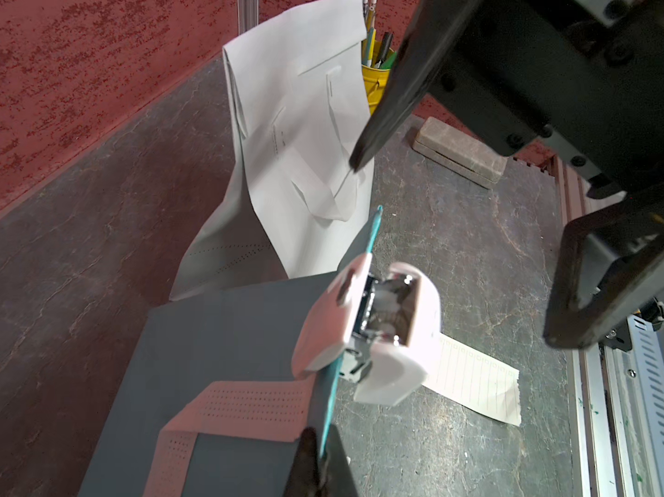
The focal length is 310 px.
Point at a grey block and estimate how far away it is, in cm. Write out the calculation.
Location: (450, 147)
Endpoints: (419, 131), (501, 174)
Apparent span = sqrt((501 - 419)^2 + (174 - 131)^2) = 93 px
Actual span ≈ 15.9 cm
Distance = focal length * actual span / apparent span = 310 * 15.9 / 93 = 53.0 cm
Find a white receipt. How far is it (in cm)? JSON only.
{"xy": [475, 380], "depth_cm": 37.1}
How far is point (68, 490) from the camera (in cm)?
25.8
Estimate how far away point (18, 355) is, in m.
0.30
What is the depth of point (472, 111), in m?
0.14
